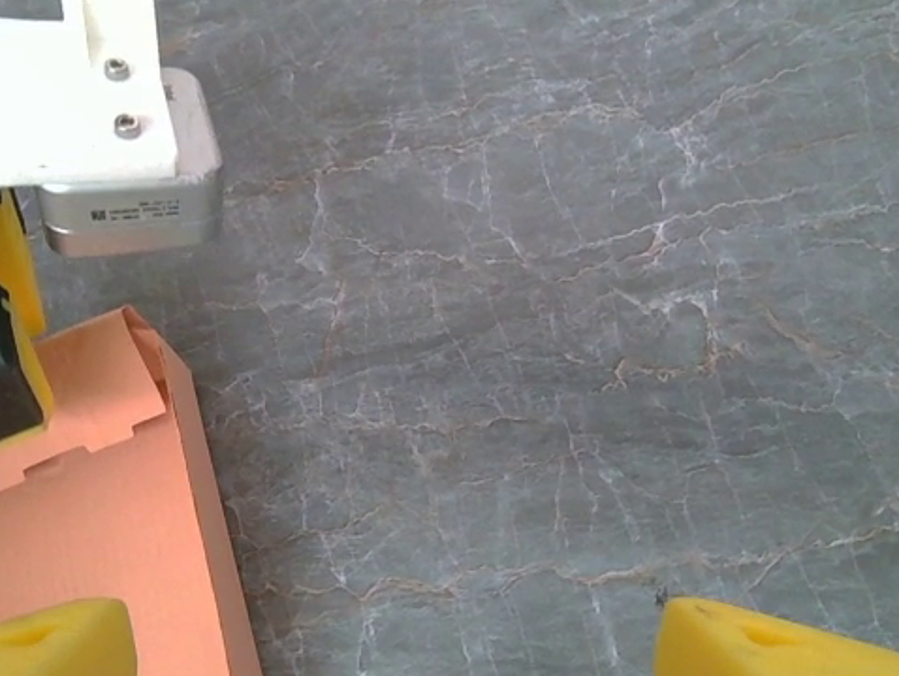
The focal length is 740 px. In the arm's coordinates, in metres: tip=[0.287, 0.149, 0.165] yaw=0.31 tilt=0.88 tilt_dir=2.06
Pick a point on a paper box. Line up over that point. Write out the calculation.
Paper box: at (93, 507)
Going straight down, the gripper lands at: (494, 654)
Error right in the picture ≈ -0.137 m
Error up in the picture ≈ 0.049 m
Picture right, in the arm's axes = (cos(yaw), sin(yaw)) = (cos(0.31), sin(0.31)) = (0.952, 0.305)
Picture up, in the arm's axes = (-sin(yaw), cos(yaw)) = (-0.305, 0.952)
Move = error right × picture right + error up × picture up = -0.137 × (0.952, 0.305) + 0.049 × (-0.305, 0.952) = (-0.145, 0.005) m
New position = tip + move = (0.287, 0.149) + (-0.145, 0.005) = (0.142, 0.154) m
Distance to move = √((-0.145)² + 0.005²) = 0.145 m
Lined up to begin with (within 0.02 m)? 0.145 ≥ 0.02, so no
